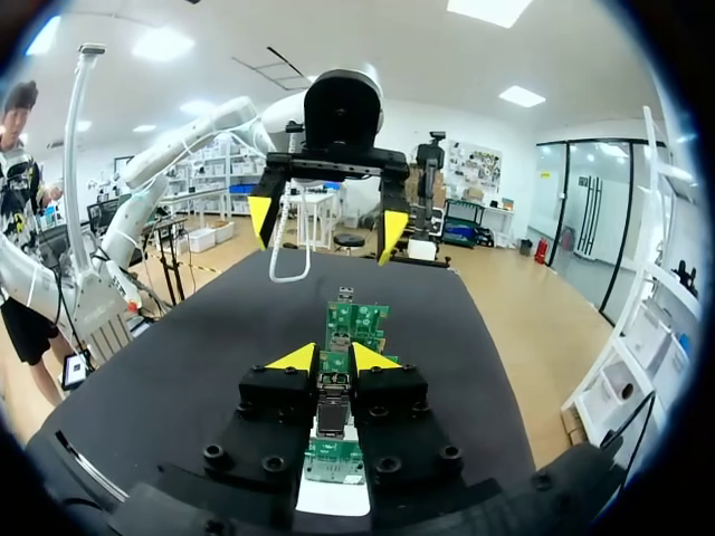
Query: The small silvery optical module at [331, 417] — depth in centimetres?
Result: 10.2 cm
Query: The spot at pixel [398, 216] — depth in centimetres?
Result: 17.2 cm
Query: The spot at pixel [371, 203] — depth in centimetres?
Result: 420.6 cm
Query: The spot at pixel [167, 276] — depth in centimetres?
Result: 142.1 cm
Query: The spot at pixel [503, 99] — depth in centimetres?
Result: 259.2 cm
